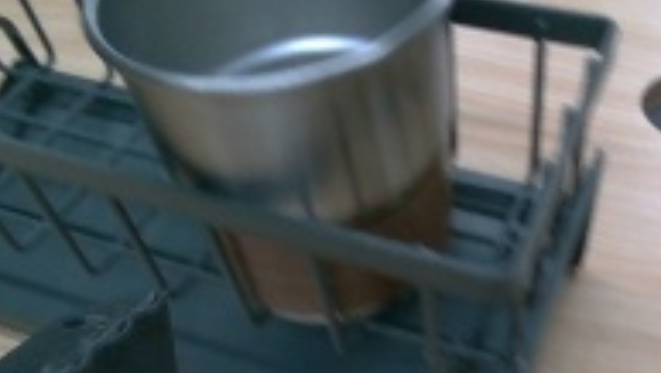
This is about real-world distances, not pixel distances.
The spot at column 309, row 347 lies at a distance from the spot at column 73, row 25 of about twenty-six centimetres.
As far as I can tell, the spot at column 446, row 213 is nineteen centimetres from the camera.
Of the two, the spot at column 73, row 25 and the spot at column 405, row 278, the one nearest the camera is the spot at column 405, row 278.
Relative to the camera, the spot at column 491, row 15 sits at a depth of twenty-two centimetres.
